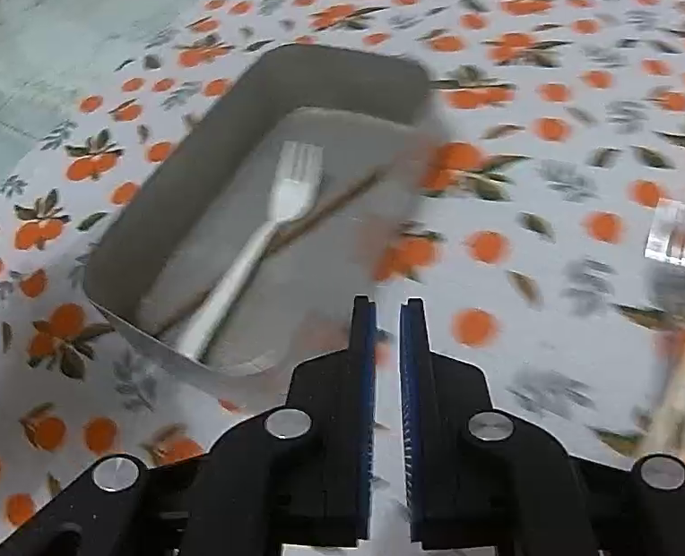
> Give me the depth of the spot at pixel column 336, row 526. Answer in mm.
71 millimeters.
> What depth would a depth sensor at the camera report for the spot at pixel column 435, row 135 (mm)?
309 millimeters.
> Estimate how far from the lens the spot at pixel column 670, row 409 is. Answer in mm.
214 millimeters.
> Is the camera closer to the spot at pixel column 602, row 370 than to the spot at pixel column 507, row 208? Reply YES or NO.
YES.
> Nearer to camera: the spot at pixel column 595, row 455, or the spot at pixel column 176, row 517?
The spot at pixel column 176, row 517.
